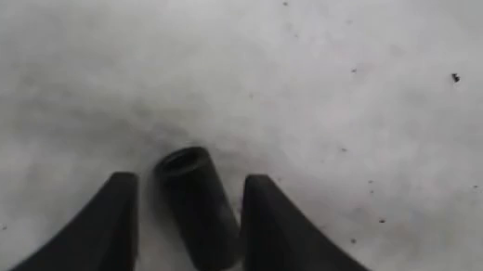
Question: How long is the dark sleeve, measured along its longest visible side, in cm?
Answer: 3.7 cm

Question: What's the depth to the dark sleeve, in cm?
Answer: 13.3 cm

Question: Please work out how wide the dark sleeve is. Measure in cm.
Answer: 1.7 cm

